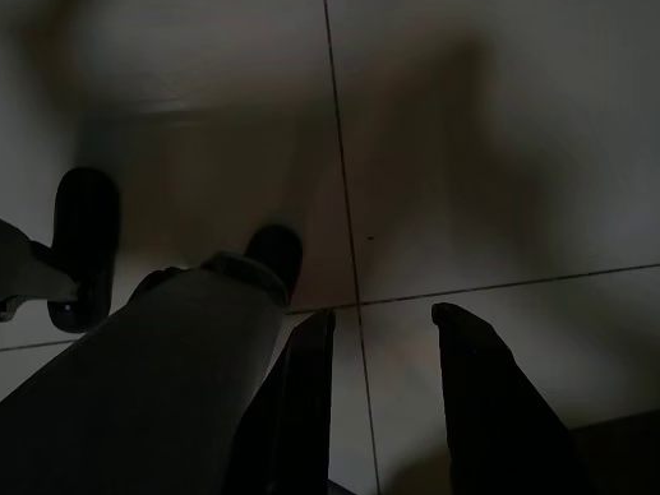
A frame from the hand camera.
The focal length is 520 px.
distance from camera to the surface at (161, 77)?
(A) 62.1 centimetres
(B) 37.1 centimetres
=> A
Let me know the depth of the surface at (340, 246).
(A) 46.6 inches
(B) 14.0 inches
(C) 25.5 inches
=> C
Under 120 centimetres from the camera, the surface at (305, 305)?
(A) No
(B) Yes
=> B
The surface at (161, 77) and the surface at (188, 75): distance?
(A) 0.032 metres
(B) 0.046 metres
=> A
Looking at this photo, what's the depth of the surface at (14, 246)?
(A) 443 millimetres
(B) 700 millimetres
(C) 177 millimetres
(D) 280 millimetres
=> A
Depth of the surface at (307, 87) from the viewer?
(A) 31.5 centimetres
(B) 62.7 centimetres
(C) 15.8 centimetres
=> B
